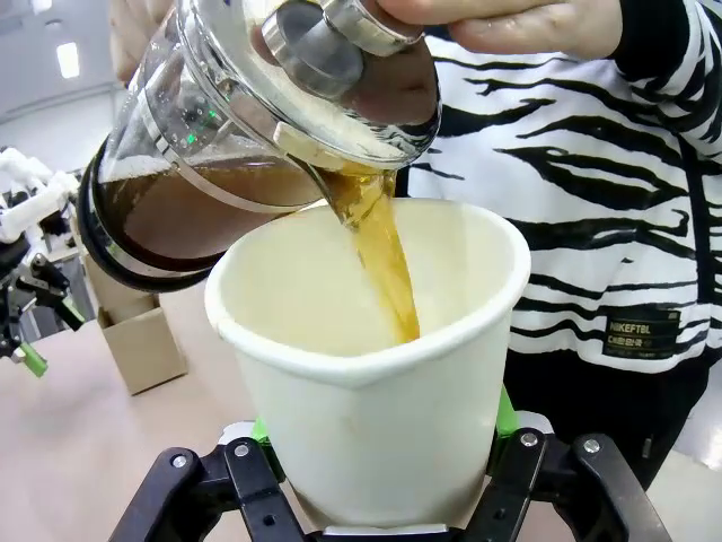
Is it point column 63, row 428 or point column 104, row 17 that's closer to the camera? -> Point column 63, row 428
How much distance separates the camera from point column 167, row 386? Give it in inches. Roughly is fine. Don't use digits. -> Eighteen inches
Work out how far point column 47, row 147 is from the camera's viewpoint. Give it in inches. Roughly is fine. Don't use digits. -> One hundred seventy-three inches
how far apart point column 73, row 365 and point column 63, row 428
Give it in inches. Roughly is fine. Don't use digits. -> Seven inches
